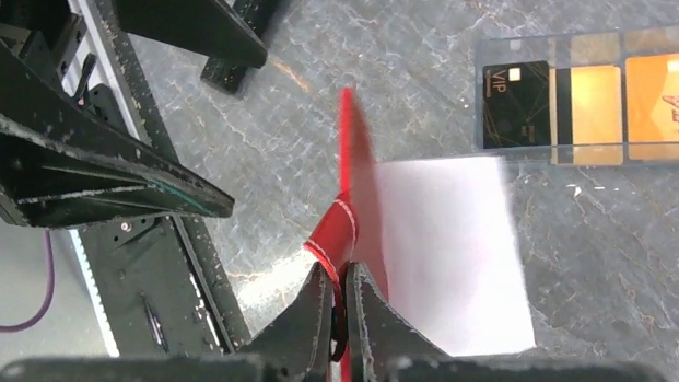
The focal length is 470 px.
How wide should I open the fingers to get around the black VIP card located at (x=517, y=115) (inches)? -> approx. 2.1 in
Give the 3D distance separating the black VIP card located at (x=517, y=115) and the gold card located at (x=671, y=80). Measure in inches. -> approx. 4.8 in
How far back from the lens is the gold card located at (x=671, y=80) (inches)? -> approx. 14.8 in
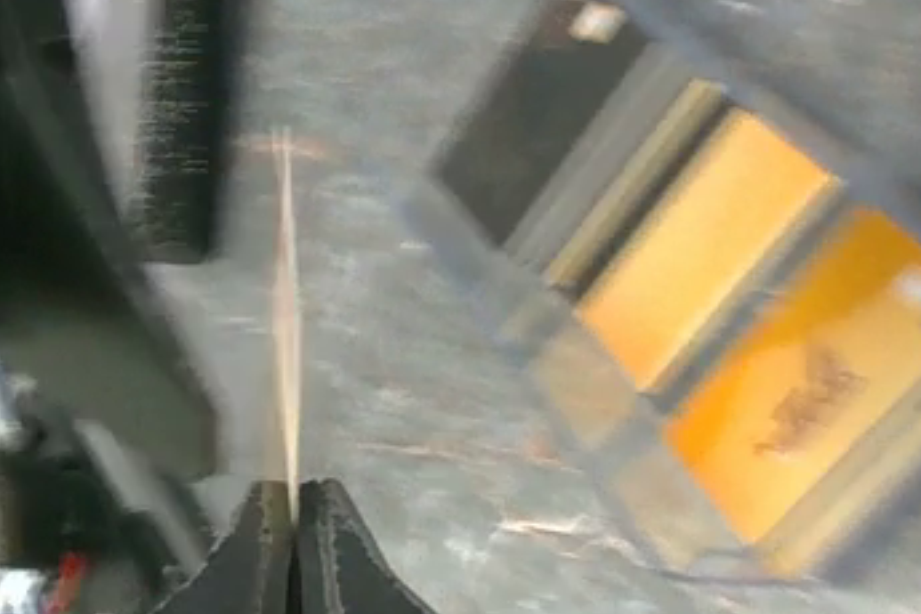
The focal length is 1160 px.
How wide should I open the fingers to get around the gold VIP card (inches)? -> approx. 4.6 in
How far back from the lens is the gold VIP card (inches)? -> approx. 12.8 in
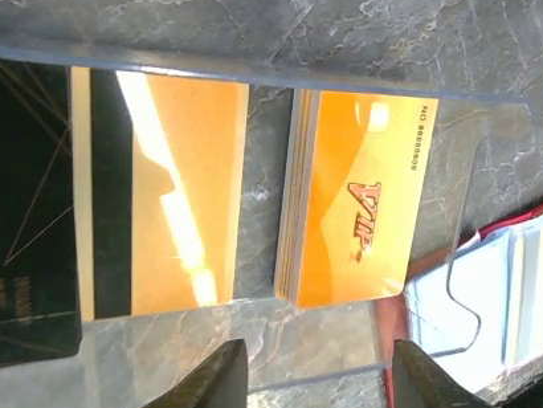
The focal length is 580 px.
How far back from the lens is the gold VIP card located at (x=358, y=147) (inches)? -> approx. 8.4 in
